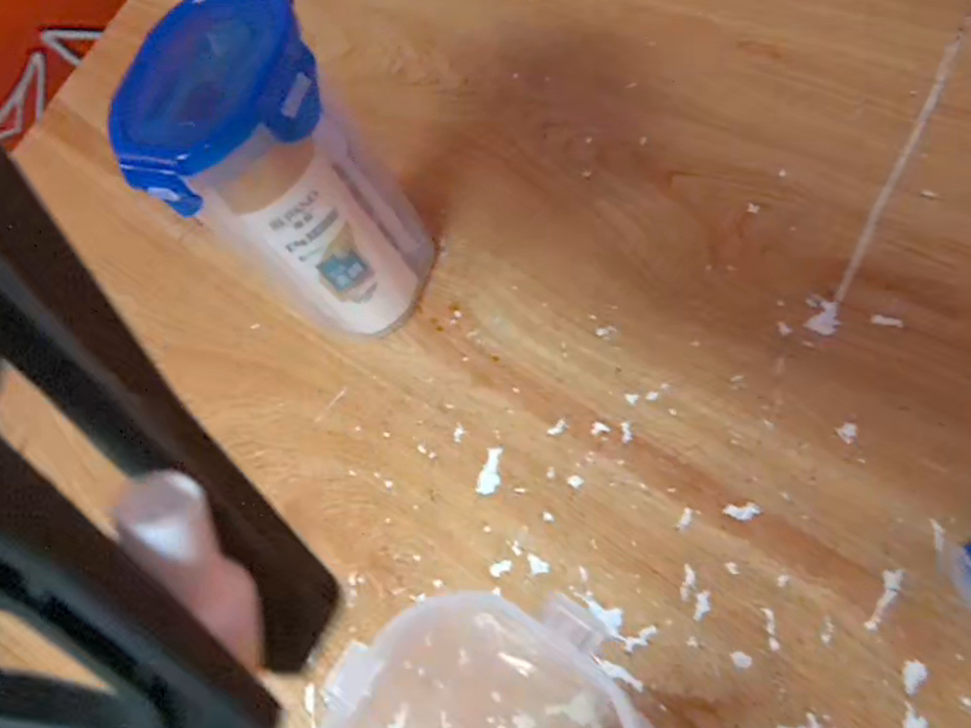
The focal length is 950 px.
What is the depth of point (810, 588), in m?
0.323
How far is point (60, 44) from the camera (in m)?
0.745
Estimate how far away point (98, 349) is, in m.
0.133
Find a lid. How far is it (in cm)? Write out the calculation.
Location: (219, 77)
Edge pixels: (116, 156), (299, 31)
Size in pixels = sqrt((299 - 116)**2 + (156 - 31)**2) = 222 px
Real size ~ 8.2 cm
Distance from the camera = focal length * real size / size in pixels = 950 * 8.2 / 222 = 35.1 cm
